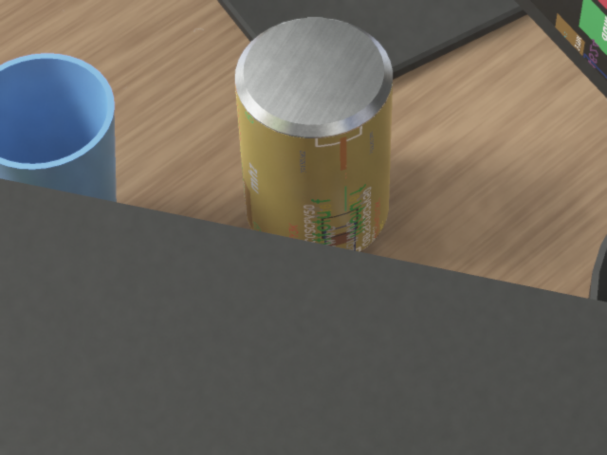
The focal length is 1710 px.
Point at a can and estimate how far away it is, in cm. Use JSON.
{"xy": [316, 132], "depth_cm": 78.1}
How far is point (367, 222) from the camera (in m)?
0.851
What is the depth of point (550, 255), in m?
0.869
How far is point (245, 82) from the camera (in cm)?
79.6
